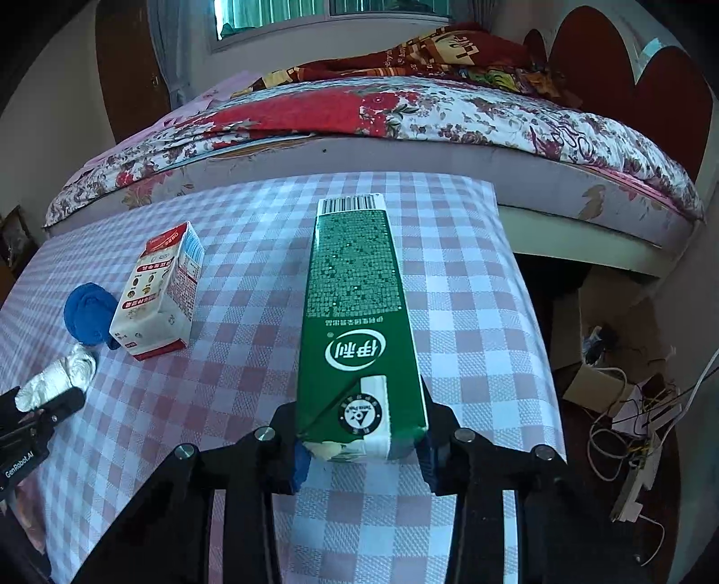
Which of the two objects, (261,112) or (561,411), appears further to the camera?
(561,411)

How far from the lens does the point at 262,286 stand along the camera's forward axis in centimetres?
18.3

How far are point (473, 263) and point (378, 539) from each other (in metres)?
0.174

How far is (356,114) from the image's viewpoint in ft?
0.994

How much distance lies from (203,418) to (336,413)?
0.315 ft

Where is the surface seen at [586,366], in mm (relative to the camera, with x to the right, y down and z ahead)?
(484, 123, 440)

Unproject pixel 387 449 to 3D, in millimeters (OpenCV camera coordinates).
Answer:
(8, 44, 79)

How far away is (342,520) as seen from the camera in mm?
91

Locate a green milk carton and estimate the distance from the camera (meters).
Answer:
[355, 306], 0.098 meters

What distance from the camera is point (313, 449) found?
7.6cm

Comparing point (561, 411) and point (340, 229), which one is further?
point (561, 411)

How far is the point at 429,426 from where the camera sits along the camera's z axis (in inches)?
3.26

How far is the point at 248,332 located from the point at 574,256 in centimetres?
58.2

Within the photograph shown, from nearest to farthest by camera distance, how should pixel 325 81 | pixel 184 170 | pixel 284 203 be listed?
pixel 284 203 → pixel 184 170 → pixel 325 81

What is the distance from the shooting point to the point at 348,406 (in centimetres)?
7.7

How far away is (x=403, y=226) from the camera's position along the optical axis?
0.700ft

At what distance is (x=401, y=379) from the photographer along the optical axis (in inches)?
3.19

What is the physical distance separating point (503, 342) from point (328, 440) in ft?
0.367

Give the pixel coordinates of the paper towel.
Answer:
(59, 378)
